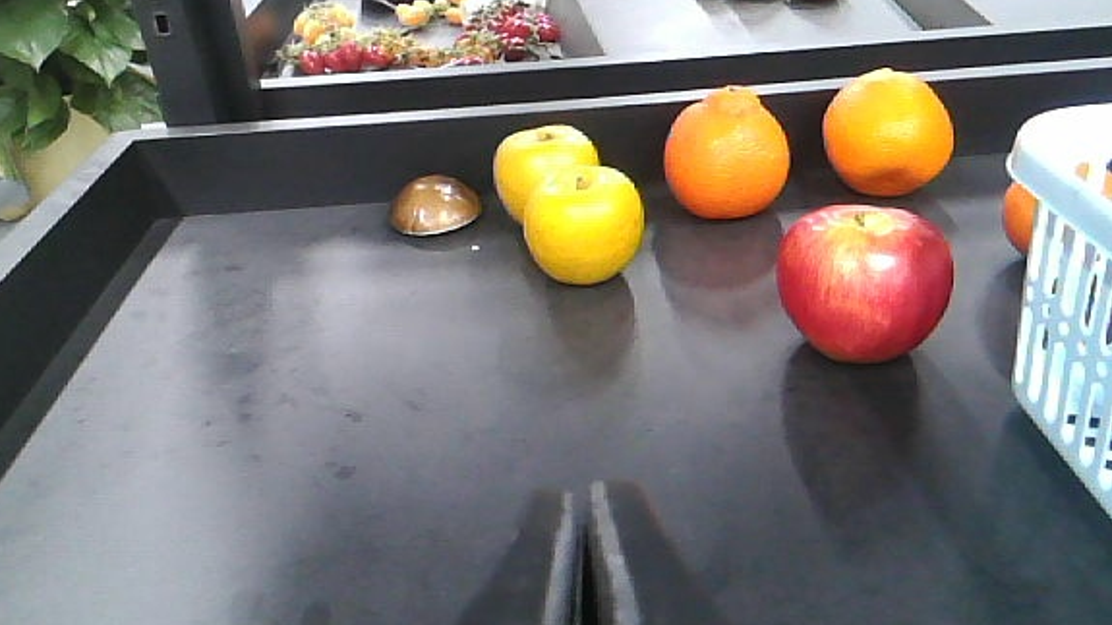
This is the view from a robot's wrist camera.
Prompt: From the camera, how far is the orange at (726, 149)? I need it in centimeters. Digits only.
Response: 69.2

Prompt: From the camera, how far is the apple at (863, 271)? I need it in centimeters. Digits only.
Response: 52.0

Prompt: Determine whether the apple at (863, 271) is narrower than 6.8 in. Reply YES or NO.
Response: YES.

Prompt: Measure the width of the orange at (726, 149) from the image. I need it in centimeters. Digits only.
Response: 9.2

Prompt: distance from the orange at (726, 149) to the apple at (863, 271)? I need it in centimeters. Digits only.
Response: 20.3

